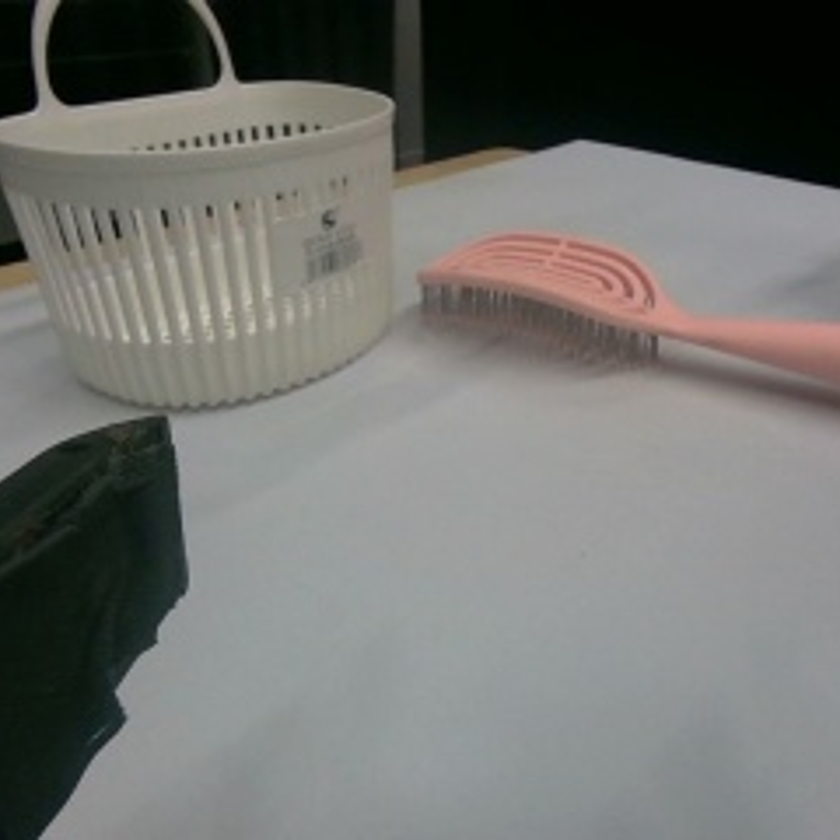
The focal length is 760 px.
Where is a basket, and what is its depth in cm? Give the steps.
Position in the image: (197, 246)
Endpoints: (8, 204), (390, 204)
Span in pixels = 390 - 8 = 382 px
Physical span ~ 14.0 cm
Depth = focal length * physical span / span in pixels = 760 * 14.0 / 382 = 27.9 cm
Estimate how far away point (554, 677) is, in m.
0.195
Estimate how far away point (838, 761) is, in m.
0.176
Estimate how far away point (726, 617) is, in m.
0.214
